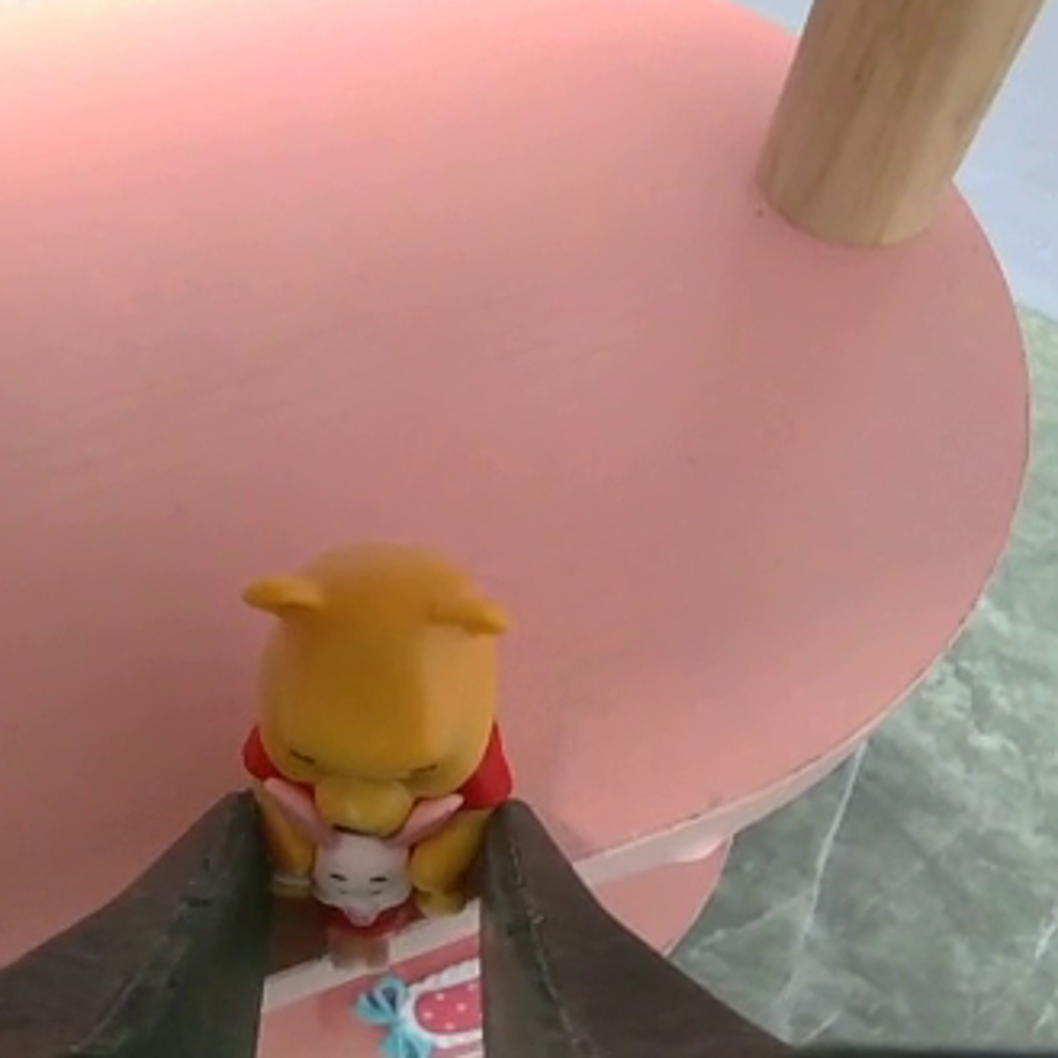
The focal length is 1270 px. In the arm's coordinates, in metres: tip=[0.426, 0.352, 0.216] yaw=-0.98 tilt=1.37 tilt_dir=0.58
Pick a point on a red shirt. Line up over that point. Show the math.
Red shirt: at (487, 776)
Going straight down, the gripper lands at: (372, 828)
Error right in the picture ≈ 0.012 m
Error up in the picture ≈ 0.000 m
Picture right, in the arm's axes = (cos(yaw), sin(yaw)) = (cos(-0.98), sin(-0.98)) = (0.557, -0.830)
Picture up, in the arm's axes = (-sin(yaw), cos(yaw)) = (0.830, 0.557)
Move = error right · picture right + error up · picture up = 0.012 · (0.557, -0.830) + 0.000 · (0.830, 0.557) = (0.007, -0.010) m
New position = tip + move = (0.426, 0.352) + (0.007, -0.010) = (0.433, 0.342) m
Distance to move = √(0.007² + (-0.010)²) = 0.012 m
Lined up already (within 0.02 m)? 0.012 < 0.02, so yes
